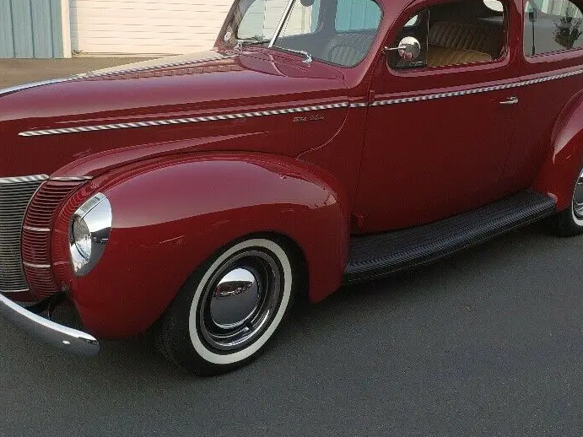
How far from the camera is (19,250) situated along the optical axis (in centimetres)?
277

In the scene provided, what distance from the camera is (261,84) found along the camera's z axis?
3.05 meters

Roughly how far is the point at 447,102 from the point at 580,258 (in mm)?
1536

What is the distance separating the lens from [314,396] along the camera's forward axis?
9.41 ft

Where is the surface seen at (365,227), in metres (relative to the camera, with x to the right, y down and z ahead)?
(0.40, 0.05, 3.54)

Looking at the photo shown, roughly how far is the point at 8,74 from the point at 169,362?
6.98 meters

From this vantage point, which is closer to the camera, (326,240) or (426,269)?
(326,240)

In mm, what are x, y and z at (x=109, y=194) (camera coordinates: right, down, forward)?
(-701, -93, 2515)

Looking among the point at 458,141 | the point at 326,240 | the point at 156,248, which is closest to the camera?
the point at 156,248

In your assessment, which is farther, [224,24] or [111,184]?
[224,24]

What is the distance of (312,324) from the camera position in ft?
11.1

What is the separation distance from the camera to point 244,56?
3.62 meters

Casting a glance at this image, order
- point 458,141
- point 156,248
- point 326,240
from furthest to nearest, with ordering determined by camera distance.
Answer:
point 458,141, point 326,240, point 156,248

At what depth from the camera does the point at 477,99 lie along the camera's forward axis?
3662mm

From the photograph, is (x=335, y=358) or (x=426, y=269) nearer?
(x=335, y=358)

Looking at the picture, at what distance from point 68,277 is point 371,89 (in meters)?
1.66

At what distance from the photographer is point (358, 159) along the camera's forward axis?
3.31 metres

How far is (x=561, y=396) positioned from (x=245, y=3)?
9.47 ft

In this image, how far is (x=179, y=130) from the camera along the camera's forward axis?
2.84 meters

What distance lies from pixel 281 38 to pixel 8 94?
1.54 m

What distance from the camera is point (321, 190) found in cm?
300

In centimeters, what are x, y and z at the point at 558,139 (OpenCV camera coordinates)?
(170, -50, 419)

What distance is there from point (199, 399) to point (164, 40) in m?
8.59
